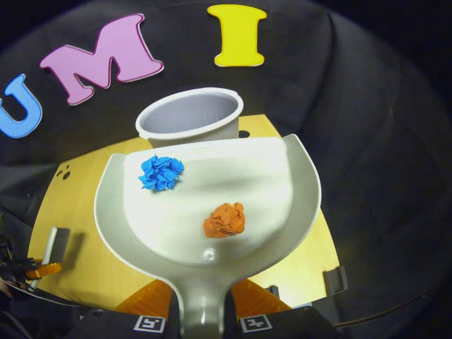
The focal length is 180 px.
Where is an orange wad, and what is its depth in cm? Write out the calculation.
Position in the image: (224, 220)
Edges: (202, 224), (244, 217)
Size in the image = sqrt((244 - 202)^2 + (224 - 217)^2) = 43 px
Physical size ≈ 3.8 cm
Depth = focal length * physical size / size in the image = 180 * 3.8 / 43 = 15.9 cm
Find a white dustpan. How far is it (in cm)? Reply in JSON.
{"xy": [266, 213], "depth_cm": 15.5}
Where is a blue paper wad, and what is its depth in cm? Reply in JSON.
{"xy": [161, 172], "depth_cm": 17.7}
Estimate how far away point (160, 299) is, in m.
0.092
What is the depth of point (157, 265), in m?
0.132
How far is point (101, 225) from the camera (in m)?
0.137
